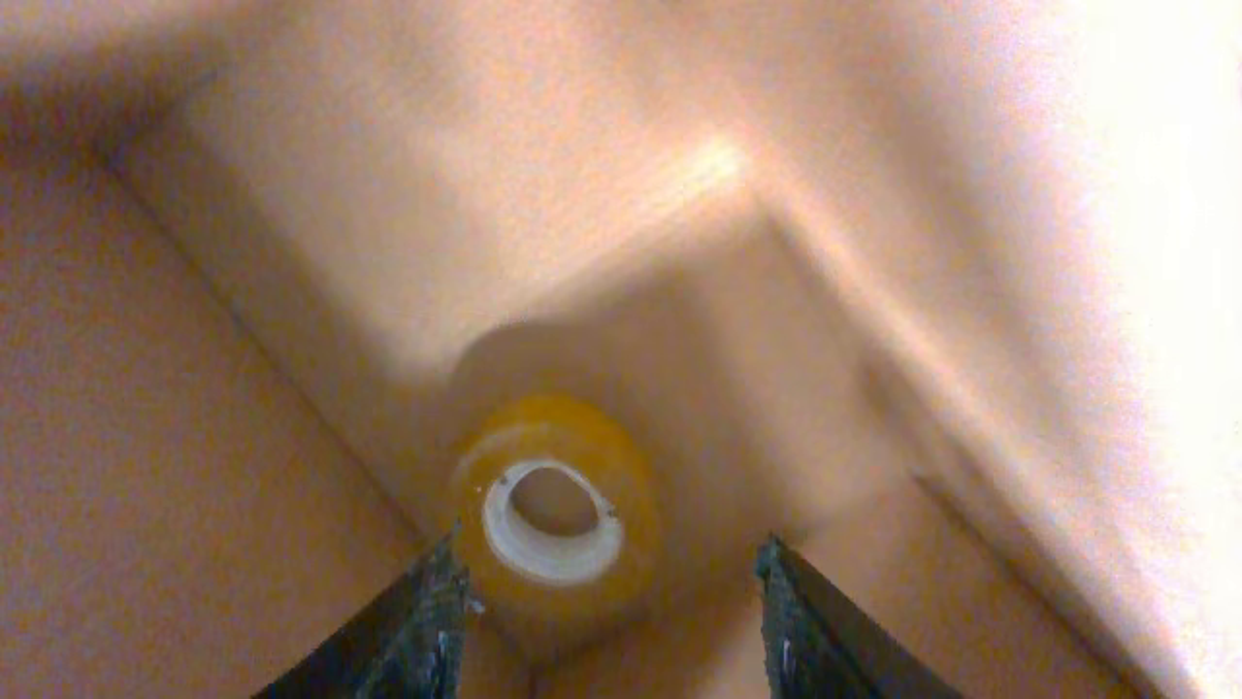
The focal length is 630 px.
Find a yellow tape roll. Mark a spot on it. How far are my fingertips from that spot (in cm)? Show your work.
Where the fingertips would meet: pixel (614, 578), depth ≈ 9.5 cm
Yellow tape roll: pixel (567, 579), depth ≈ 17.2 cm
Ahead = object depth − fingertip depth = 17.2 − 9.5 = 7.7 cm
Right of the fingertips ≈ -1.3 cm
Down from the fingertips ≈ 2.9 cm
Distance = √(ahead² + right² + down²) = √(7.7² + (-1.3)² + 2.9²) = 8.3 cm
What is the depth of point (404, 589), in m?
0.076
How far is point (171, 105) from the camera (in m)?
0.148
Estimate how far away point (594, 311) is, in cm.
16.1
